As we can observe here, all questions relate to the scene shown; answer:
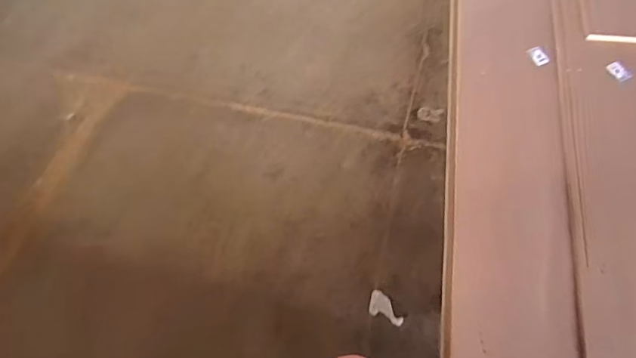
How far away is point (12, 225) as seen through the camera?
1.799 metres

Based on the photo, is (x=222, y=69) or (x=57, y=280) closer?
(x=57, y=280)

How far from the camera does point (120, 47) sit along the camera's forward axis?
7.019 feet

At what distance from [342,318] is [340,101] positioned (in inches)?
32.93

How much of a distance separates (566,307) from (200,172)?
4.342 ft

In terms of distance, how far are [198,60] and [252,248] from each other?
0.902 m

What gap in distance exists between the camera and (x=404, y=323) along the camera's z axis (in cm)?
158.8

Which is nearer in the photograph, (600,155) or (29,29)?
(600,155)

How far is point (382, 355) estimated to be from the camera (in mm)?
1572

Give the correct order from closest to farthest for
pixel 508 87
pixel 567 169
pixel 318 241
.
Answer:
pixel 567 169, pixel 508 87, pixel 318 241

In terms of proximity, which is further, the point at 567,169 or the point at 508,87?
the point at 508,87

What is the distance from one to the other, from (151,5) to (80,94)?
0.558 meters

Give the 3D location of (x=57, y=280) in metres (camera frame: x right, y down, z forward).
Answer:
(-0.965, 0.377, 1.780)

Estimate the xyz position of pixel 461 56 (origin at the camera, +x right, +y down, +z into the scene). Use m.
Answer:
(0.429, -0.368, 1.438)

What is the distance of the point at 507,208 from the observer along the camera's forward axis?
125.7cm

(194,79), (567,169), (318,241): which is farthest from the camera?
(194,79)

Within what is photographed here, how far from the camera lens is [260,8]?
2.258 m

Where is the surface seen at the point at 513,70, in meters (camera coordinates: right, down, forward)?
(0.568, -0.315, 1.396)

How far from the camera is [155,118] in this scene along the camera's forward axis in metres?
1.979

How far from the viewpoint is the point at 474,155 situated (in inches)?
52.24

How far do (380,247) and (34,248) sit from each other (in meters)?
1.285

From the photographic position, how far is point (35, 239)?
1.799 m

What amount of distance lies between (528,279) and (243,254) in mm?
977
